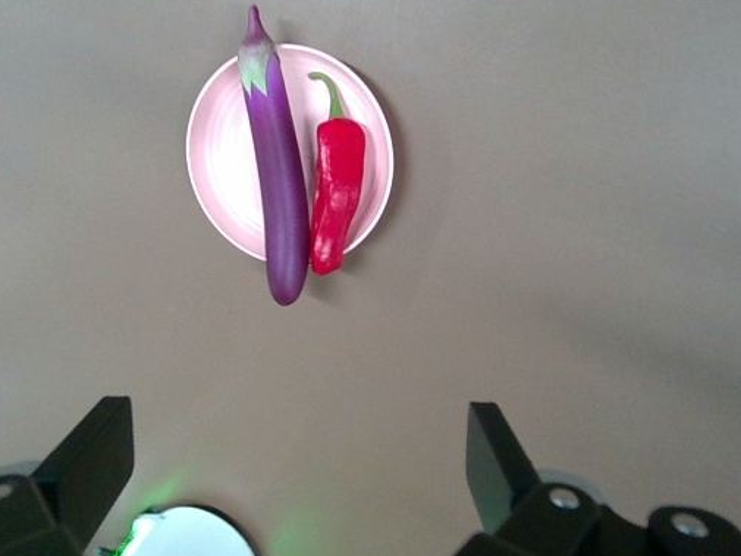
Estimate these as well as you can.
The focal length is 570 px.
Vertical misalignment, gripper frame, to the chili pepper located at 339,163: how much and which way? Tell me briefly.

Looks like 8.2 centimeters up.

From the fingertips, how far forward (along the gripper axis) is the purple eggplant located at 280,173? Tell me briefly.

32.5 centimeters from the fingertips.

Is the chili pepper located at 339,163 to your left, gripper-wise? Reply YES or NO.

NO

